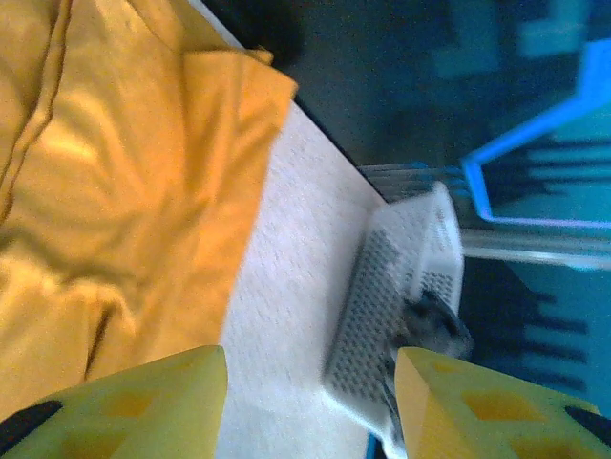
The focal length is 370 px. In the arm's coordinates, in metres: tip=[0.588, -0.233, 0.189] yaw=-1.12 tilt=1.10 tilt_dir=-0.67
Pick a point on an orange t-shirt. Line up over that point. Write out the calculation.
Orange t-shirt: pixel (123, 192)
Spot straight below the gripper: (5, 285)
Offset right in the image: about 0.062 m
Offset up in the image: about 0.046 m
Image right, in the arm's axes = (cos(yaw), sin(yaw)) = (cos(-1.12), sin(-1.12)) = (0.436, -0.900)
Image up, in the arm's axes = (-sin(yaw), cos(yaw)) = (0.900, 0.436)
Move = offset right * image right + offset up * image up = 0.062 * (0.436, -0.900) + 0.046 * (0.900, 0.436) = (0.068, -0.036) m
Target = tip + move = (0.588, -0.233) + (0.068, -0.036) = (0.656, -0.269) m
Length of the move = sqrt(0.068^2 + (-0.036)^2) = 0.077 m
Lined up already (within 0.02 m)? 0.077 >= 0.02, so no
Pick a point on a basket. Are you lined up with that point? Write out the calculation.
Basket: pixel (392, 287)
Spot straight below the gripper: (5, 285)
Offset right in the image: about 0.367 m
Offset up in the image: about -0.065 m
Image right, in the arm's axes = (cos(yaw), sin(yaw)) = (cos(-1.12), sin(-1.12)) = (0.436, -0.900)
Image up, in the arm's axes = (-sin(yaw), cos(yaw)) = (0.900, 0.436)
Move = offset right * image right + offset up * image up = 0.367 * (0.436, -0.900) + (-0.065) * (0.900, 0.436) = (0.102, -0.359) m
Target = tip + move = (0.588, -0.233) + (0.102, -0.359) = (0.690, -0.592) m
Length of the move = sqrt(0.102^2 + (-0.359)^2) = 0.373 m
Lined up (within 0.02 m)? 0.373 >= 0.02, so no
